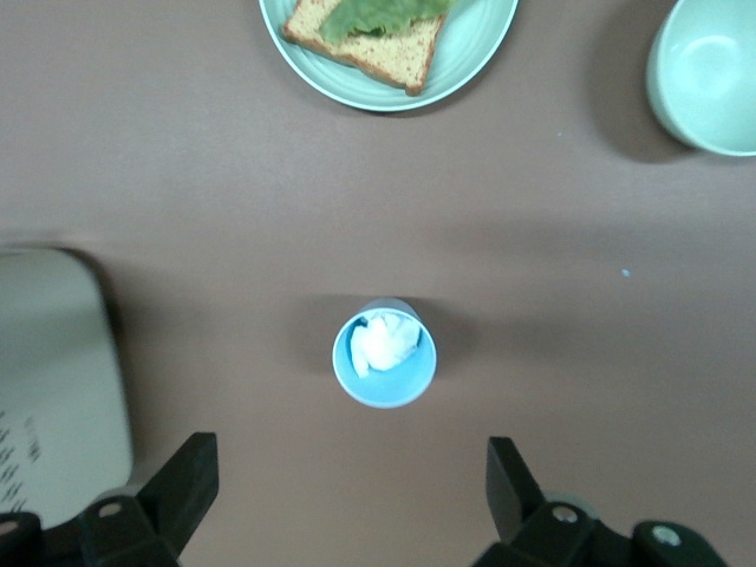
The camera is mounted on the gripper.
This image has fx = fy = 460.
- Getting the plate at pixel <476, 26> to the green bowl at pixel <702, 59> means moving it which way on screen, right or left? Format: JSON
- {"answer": "right"}
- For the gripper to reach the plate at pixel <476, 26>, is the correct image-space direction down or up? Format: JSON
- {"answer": "up"}
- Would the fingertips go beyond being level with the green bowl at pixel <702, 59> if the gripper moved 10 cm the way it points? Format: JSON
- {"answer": false}
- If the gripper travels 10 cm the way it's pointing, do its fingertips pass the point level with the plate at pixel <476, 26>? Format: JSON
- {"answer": false}
